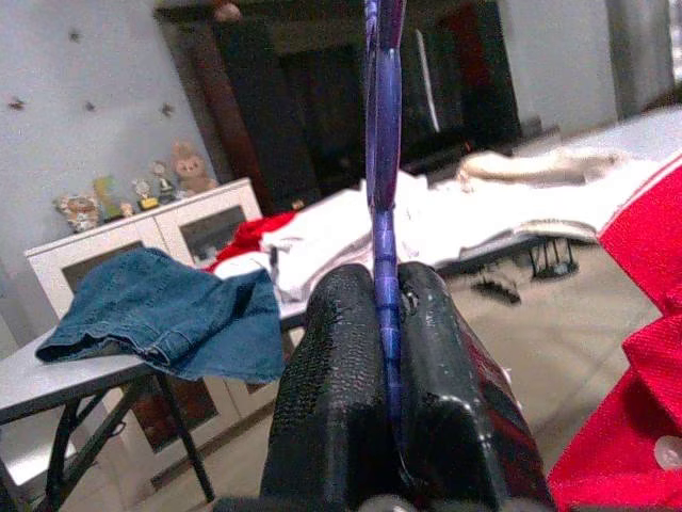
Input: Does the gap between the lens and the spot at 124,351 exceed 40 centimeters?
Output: yes
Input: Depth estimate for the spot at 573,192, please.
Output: 59.2 centimeters
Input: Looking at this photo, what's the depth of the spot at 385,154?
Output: 8.7 centimeters
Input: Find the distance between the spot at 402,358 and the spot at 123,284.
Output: 75.2 centimeters
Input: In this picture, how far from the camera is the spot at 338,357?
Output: 6.3 centimeters
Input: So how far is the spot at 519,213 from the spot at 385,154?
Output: 54.4 centimeters
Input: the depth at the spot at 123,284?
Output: 71.7 centimeters
